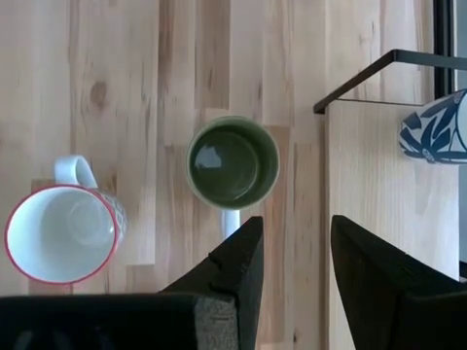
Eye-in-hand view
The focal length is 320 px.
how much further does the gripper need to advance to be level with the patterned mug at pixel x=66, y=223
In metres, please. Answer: 0.212 m.
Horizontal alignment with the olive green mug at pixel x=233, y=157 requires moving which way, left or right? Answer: Left, as far as I can tell.
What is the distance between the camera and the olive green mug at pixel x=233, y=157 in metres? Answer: 0.398 m.
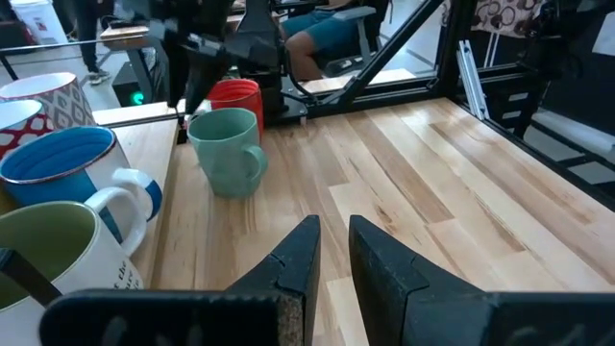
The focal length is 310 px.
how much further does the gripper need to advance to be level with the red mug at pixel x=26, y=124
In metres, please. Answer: 0.210 m.
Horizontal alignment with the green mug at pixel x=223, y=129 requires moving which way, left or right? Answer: Left, as far as I can tell.
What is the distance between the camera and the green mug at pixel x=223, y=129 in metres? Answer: 0.429 m.
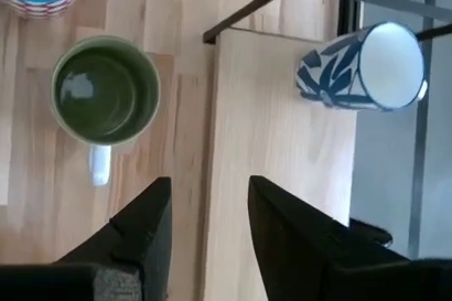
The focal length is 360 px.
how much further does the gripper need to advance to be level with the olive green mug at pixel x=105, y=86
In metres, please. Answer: 0.285 m.
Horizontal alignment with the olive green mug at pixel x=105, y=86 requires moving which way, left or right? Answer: Left, as far as I can tell.
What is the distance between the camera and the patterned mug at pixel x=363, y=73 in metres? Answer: 0.317 m.
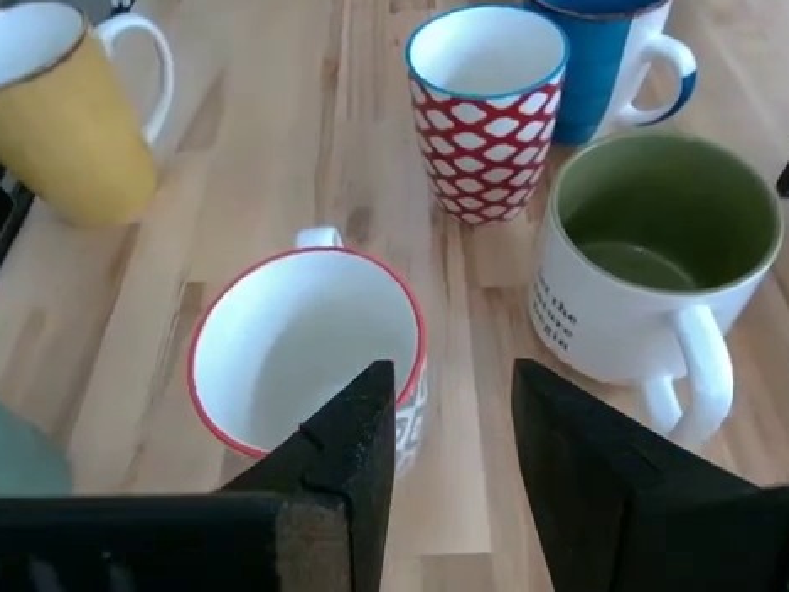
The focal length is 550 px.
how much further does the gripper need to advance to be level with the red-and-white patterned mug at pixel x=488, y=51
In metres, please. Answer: 0.250 m.
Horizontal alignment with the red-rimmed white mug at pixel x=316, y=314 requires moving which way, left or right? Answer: Left, as far as I can tell.
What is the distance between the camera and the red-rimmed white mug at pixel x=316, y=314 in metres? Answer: 0.237 m.
